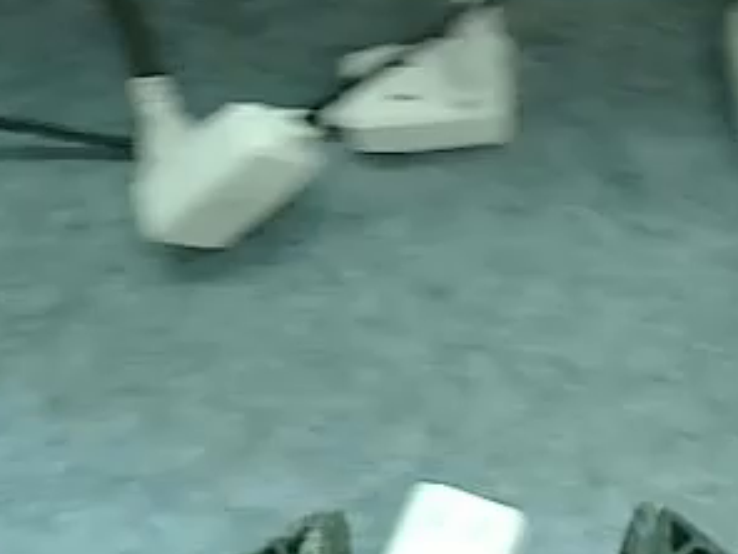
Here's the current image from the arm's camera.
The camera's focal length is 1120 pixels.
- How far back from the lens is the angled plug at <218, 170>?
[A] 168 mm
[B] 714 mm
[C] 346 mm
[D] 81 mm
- C
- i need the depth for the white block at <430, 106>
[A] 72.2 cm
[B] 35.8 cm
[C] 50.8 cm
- B
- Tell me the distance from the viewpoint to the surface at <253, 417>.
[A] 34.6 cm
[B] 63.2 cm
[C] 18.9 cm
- A
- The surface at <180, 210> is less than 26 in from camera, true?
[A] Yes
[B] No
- A
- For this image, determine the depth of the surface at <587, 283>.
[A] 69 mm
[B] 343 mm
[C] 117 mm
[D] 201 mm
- B
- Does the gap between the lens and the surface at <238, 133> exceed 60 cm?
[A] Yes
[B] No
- B
